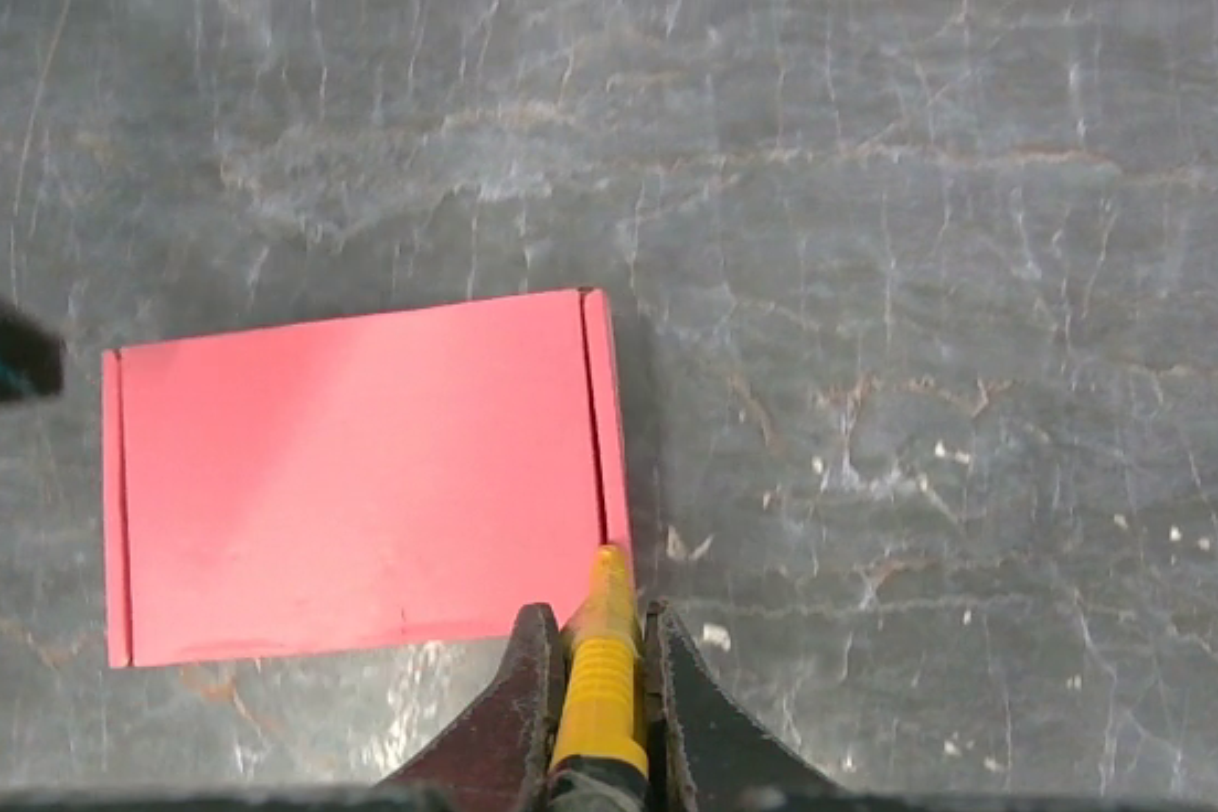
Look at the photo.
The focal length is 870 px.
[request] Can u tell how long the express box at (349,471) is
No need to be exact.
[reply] Probably 13 cm.
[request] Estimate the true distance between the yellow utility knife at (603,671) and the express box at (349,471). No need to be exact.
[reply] Roughly 12 cm in a straight line.
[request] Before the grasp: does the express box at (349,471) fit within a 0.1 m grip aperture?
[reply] yes
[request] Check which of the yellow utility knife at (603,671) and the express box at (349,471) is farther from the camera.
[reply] That would be the express box.
